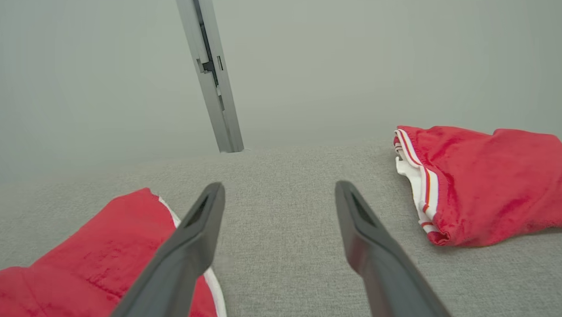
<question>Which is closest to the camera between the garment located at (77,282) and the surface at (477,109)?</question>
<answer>The garment located at (77,282) is closer.</answer>
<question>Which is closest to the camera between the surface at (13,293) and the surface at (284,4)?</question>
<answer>The surface at (13,293) is closer.</answer>
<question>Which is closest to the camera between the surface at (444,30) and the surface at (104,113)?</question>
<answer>The surface at (444,30) is closer.</answer>
